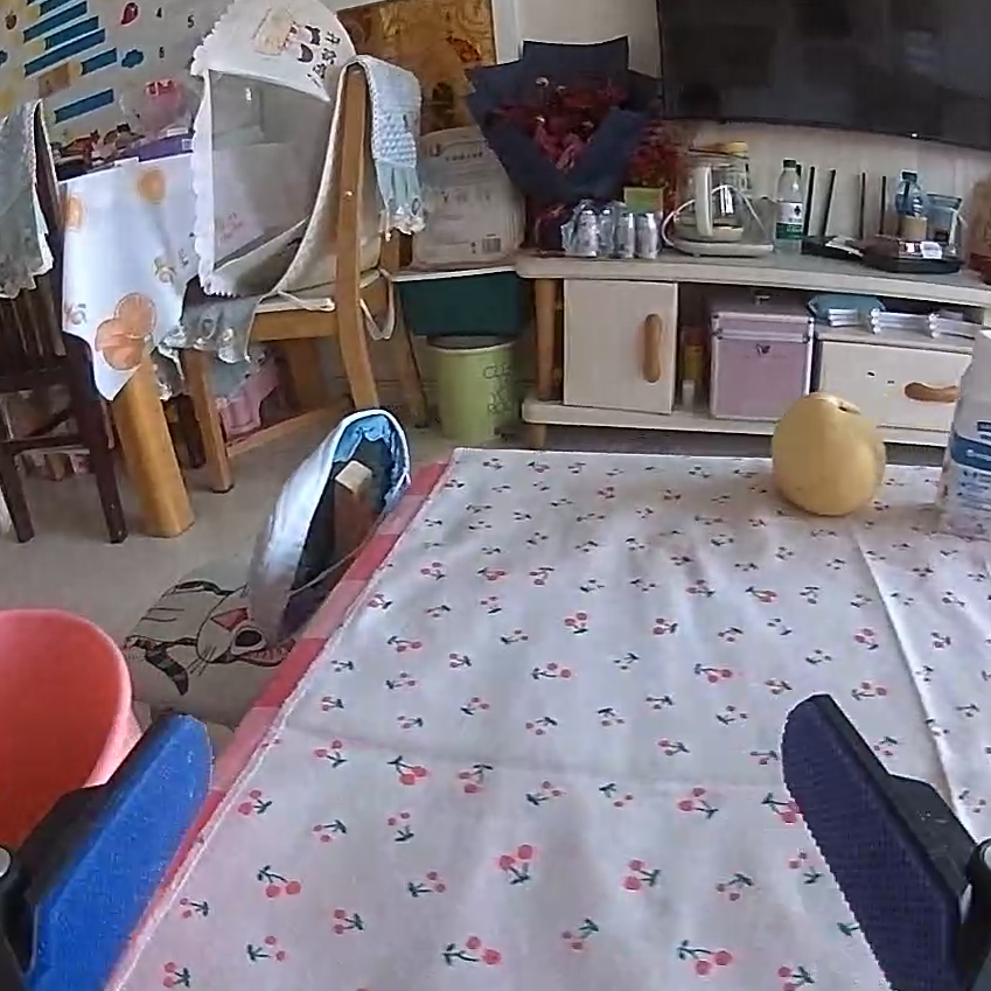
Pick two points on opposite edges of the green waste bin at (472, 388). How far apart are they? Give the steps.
Actual size ~ 19.4 cm
Edge pixels: (437, 393), (517, 385)
Size in pixels = sqrt((517 - 437)**2 + (393 - 385)**2) = 80 px
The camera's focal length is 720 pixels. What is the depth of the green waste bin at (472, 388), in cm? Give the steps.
Distance from the camera = focal length * actual size / size in pixels = 720 * 19.4 / 80 = 174.6 cm
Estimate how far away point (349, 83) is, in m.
1.145
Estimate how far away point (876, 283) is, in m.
1.296
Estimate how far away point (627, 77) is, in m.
1.399
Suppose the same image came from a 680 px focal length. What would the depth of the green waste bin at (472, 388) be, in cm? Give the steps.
Distance from the camera = focal length * actual size / size in pixels = 680 * 19.4 / 80 = 164.9 cm
